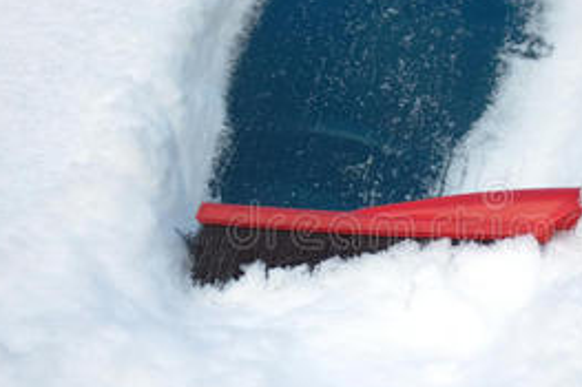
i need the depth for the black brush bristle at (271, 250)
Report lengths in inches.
about 37.7 inches
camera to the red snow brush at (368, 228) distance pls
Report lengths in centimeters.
about 94.4 centimeters
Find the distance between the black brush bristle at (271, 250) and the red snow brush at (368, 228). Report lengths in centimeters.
about 9.9 centimeters
